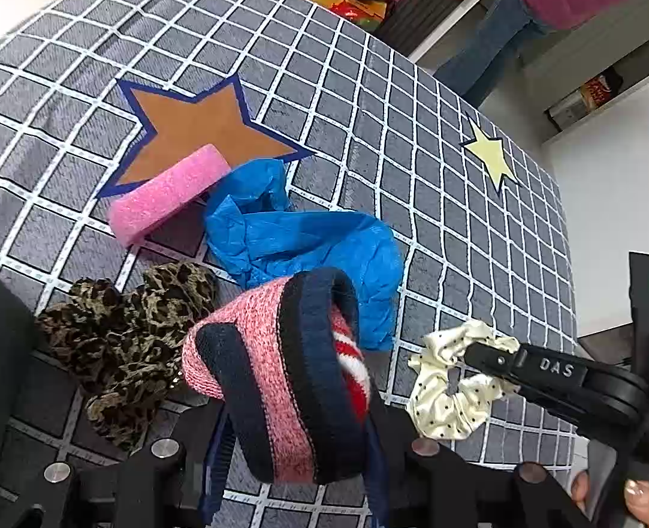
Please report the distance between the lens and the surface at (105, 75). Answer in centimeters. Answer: 21.6 centimeters.
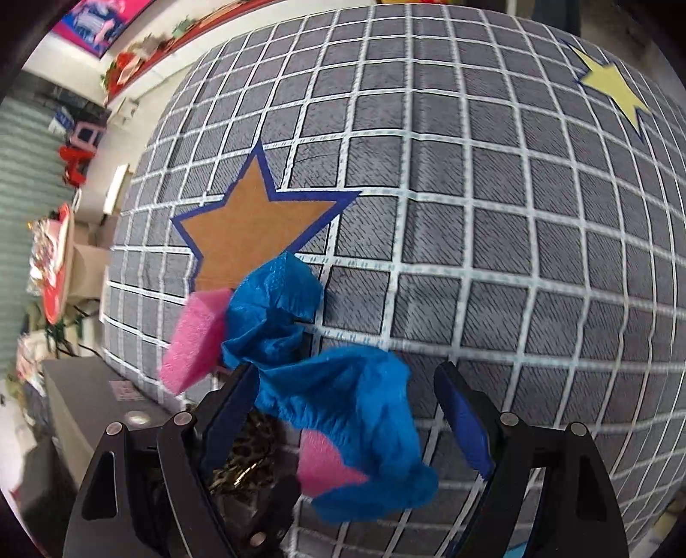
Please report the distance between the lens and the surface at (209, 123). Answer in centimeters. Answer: 19.4 centimeters.
